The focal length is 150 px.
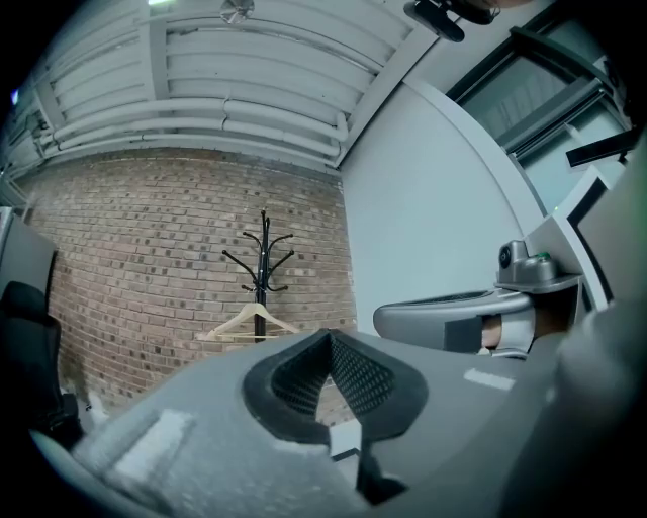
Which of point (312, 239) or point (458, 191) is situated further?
point (312, 239)

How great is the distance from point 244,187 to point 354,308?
1217mm

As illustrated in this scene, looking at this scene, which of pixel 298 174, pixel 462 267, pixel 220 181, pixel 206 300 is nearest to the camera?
pixel 462 267

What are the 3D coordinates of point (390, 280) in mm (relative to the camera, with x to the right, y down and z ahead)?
(393, 145, 865)

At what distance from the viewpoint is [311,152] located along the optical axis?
116.9 centimetres

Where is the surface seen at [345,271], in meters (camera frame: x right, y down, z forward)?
(0.154, 0.114, 1.145)

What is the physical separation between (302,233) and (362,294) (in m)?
0.620

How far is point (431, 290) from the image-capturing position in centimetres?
64.4

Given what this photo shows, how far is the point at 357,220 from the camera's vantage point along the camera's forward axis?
1192 mm

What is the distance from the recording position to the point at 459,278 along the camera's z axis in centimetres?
53.0

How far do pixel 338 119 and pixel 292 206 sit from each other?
3.000ft

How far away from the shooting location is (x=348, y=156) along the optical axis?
4.591ft

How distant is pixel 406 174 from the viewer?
809mm

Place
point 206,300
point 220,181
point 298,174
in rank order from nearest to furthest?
1. point 206,300
2. point 220,181
3. point 298,174

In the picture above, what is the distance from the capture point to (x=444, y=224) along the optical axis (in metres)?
0.606

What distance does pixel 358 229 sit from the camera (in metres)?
1.172

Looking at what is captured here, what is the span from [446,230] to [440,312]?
737mm

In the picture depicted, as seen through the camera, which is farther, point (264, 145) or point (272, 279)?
point (264, 145)

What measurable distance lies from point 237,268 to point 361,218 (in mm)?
948

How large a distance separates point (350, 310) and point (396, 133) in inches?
52.97

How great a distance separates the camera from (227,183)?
3.147 ft

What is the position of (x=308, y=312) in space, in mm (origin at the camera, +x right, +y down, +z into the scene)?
(-103, 356, 942)

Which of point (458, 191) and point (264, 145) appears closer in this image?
point (458, 191)
